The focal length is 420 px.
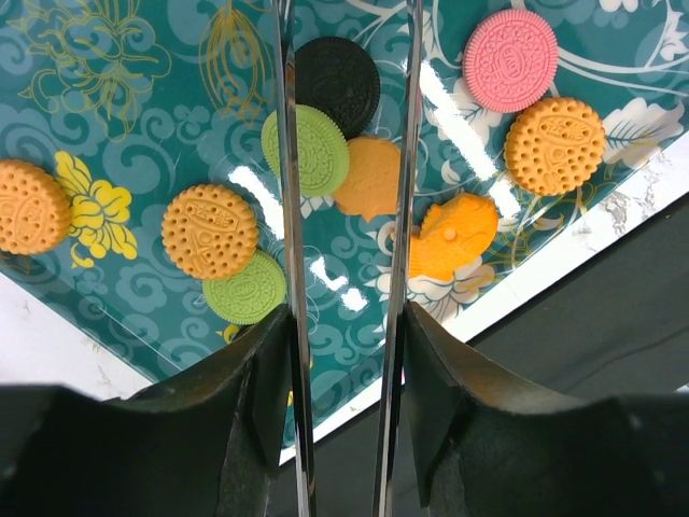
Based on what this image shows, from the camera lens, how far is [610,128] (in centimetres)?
21.5

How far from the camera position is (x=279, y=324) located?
0.119 meters

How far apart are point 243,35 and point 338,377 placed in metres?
0.194

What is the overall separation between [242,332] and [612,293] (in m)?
0.219

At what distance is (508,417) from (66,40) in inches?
9.38

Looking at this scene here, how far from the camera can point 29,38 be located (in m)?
0.191

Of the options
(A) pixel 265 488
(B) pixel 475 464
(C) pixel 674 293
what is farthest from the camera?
(C) pixel 674 293

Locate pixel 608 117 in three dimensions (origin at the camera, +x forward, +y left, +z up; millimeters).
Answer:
(213, -132, 72)

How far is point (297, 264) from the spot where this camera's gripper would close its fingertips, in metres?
0.024

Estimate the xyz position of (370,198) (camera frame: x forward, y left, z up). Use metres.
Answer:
(0.206, -0.010, 0.030)

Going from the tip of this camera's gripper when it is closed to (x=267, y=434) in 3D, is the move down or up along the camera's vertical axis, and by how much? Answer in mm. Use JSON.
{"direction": "down", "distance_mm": 22}

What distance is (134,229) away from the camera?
224mm

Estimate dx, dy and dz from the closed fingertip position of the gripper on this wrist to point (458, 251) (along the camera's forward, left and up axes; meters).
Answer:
(0.067, -0.057, 0.023)

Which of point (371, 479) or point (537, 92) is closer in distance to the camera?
point (537, 92)

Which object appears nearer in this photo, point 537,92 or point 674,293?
point 537,92

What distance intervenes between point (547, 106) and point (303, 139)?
0.117m

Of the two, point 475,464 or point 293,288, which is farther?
point 293,288

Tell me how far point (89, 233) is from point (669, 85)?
30.8 centimetres

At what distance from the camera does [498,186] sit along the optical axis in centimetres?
22.3

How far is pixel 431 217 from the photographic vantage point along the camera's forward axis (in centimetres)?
21.7

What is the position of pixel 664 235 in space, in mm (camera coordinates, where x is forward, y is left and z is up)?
(239, -180, 14)

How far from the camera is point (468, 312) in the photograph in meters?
0.254

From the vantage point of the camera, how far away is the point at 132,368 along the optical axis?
0.787 feet

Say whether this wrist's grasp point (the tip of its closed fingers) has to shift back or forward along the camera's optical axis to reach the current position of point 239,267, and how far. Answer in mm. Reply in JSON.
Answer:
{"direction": "forward", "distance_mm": 63}

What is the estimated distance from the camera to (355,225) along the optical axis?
0.227 m

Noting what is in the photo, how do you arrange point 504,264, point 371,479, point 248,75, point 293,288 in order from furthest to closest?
point 371,479 > point 504,264 > point 248,75 > point 293,288

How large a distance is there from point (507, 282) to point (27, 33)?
0.272 metres
